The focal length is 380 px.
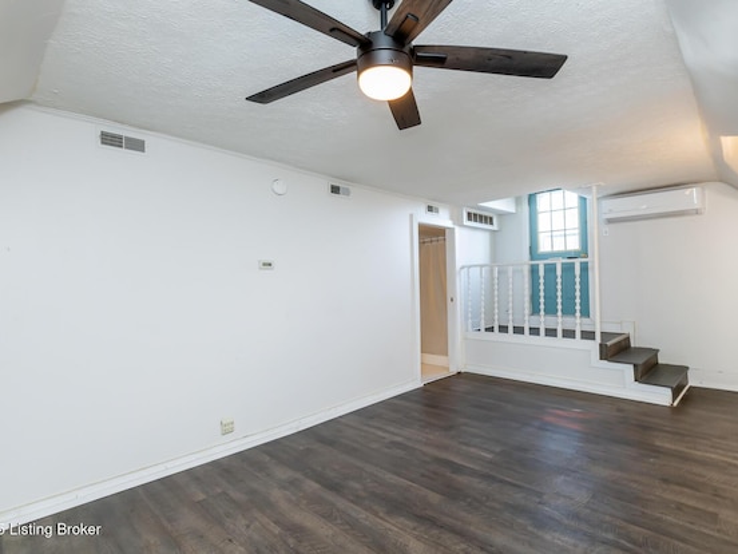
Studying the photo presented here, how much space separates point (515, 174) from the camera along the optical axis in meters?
3.75

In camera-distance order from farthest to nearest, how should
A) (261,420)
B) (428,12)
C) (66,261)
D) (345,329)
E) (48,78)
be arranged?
1. (345,329)
2. (261,420)
3. (66,261)
4. (48,78)
5. (428,12)

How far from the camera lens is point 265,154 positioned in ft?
10.4

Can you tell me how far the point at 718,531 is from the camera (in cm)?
184

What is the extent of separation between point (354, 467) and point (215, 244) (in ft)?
6.38

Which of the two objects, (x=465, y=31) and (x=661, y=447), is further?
(x=661, y=447)

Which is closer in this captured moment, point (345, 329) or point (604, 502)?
point (604, 502)

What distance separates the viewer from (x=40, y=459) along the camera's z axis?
7.50 feet

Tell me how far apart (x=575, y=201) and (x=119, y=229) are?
209 inches

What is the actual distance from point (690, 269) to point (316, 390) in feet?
14.4

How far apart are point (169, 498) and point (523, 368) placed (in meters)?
3.96

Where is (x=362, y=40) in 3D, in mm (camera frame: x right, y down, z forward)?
(-19, -830, 1355)

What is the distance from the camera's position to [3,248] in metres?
2.22

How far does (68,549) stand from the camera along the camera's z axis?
1.99m

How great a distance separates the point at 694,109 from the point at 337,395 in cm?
354

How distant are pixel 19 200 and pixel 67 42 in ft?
3.39

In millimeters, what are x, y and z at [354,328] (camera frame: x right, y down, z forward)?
(-138, 534, 3994)

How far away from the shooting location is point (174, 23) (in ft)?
5.26

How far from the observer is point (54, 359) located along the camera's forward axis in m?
2.35

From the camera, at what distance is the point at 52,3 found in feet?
4.80

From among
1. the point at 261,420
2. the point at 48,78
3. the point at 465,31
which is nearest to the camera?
the point at 465,31

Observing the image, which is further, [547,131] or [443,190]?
[443,190]

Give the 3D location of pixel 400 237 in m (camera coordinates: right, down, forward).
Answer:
(0.38, -0.47, 4.53)
